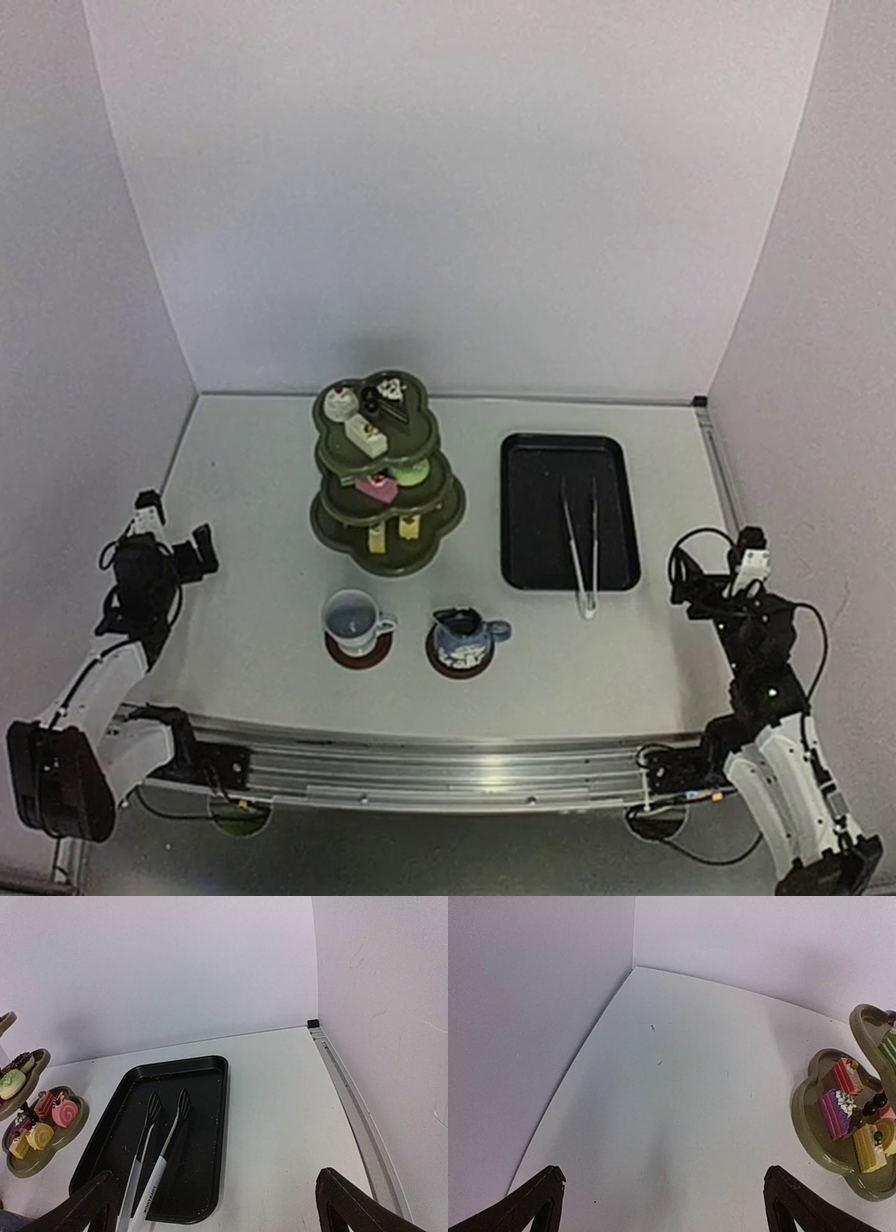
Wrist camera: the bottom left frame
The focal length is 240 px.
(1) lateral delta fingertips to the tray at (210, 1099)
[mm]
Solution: 12 mm to the left
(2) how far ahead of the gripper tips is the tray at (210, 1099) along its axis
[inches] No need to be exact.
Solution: around 12 in
